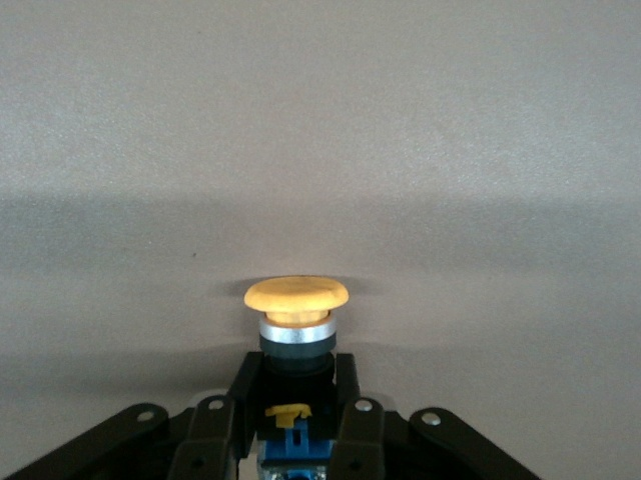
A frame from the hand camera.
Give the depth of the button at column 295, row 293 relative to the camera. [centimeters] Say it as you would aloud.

Thirteen centimetres.

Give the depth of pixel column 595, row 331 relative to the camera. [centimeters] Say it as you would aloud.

Eighteen centimetres.

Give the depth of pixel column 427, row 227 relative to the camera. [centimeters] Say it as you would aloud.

Sixteen centimetres.

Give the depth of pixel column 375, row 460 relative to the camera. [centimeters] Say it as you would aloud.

Nine centimetres.

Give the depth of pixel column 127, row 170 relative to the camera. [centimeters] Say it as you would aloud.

Fifteen centimetres.

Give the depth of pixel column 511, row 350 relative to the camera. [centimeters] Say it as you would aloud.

Seventeen centimetres.

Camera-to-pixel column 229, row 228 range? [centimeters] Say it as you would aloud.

Sixteen centimetres.

